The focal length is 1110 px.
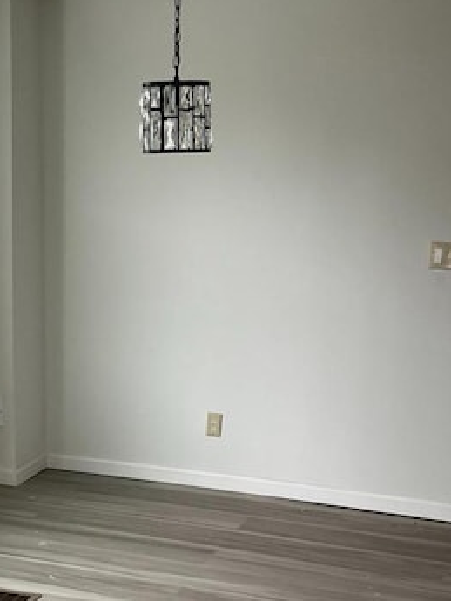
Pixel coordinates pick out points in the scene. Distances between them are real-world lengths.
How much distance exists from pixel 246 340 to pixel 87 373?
0.85 m

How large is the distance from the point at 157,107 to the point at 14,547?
1.84 meters

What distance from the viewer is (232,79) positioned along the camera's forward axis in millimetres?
5116

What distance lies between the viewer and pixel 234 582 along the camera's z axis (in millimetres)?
4140

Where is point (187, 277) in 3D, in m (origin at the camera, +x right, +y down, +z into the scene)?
(-0.18, -0.10, 5.26)

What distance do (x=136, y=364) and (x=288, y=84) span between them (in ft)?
4.80

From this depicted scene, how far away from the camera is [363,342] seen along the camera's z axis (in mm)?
5025

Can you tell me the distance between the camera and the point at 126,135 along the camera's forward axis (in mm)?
5287

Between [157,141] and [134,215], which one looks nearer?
[157,141]

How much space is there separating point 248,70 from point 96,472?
2049mm

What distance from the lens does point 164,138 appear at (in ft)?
13.0

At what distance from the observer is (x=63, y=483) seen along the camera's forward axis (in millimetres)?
5331

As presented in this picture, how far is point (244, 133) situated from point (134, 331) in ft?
3.47

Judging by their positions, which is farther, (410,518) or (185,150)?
(410,518)

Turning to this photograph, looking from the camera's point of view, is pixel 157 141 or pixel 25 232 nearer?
pixel 157 141

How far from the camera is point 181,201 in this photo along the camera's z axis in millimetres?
5244

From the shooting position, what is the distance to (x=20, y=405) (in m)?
5.31

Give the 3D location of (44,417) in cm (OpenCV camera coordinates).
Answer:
(-92, 59, 558)

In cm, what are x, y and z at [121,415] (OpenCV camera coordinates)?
(-52, 57, 545)

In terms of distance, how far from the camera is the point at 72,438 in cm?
555

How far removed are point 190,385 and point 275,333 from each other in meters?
0.49
